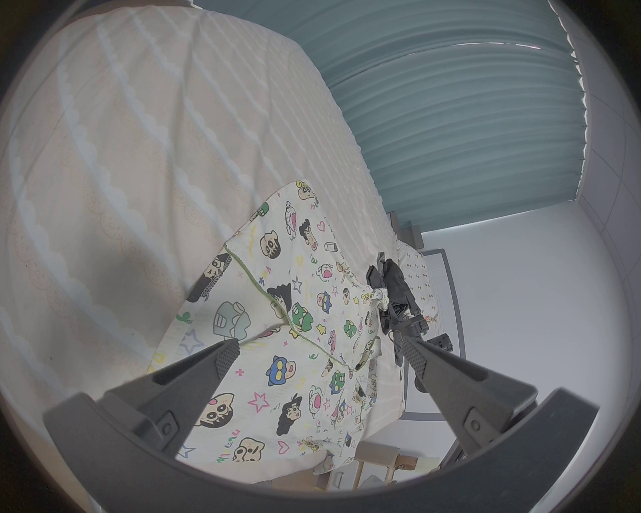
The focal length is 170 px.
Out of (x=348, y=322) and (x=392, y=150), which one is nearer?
(x=348, y=322)

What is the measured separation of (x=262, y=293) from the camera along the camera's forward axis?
0.212m

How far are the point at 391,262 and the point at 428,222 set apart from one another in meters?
1.344

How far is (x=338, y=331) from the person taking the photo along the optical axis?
34.9 centimetres

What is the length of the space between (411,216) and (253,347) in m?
1.946

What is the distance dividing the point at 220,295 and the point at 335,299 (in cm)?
26.0

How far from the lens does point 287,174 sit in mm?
308

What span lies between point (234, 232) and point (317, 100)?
0.727 m

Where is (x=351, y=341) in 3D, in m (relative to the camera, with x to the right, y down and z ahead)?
(0.077, 0.206, 0.390)

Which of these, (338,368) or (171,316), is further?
(338,368)

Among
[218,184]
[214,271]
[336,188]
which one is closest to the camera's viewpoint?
[214,271]

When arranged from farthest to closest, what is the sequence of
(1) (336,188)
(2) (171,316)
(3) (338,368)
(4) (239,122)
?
(1) (336,188) → (3) (338,368) → (4) (239,122) → (2) (171,316)

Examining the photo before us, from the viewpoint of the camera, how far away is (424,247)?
1725mm

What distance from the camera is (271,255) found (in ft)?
0.781

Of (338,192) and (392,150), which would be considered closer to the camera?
(338,192)

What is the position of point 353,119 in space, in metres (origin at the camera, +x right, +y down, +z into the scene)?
(0.259, -1.030, 1.073)

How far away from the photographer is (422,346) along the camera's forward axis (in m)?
0.072

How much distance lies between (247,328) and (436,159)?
1692 millimetres

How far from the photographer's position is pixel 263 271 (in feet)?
0.704

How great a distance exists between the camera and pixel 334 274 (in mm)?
393

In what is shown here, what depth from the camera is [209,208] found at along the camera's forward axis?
170 millimetres

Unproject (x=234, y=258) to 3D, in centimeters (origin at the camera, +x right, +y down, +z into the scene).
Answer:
(-9.7, 0.3, 18.6)

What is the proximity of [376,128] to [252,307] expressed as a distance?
1464 millimetres
